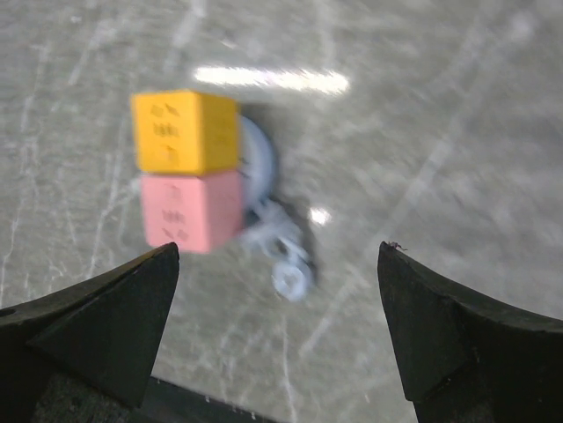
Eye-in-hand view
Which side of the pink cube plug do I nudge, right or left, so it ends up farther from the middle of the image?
right
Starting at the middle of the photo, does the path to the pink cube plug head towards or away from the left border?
towards
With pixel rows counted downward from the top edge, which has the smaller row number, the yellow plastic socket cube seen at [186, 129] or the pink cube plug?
the yellow plastic socket cube
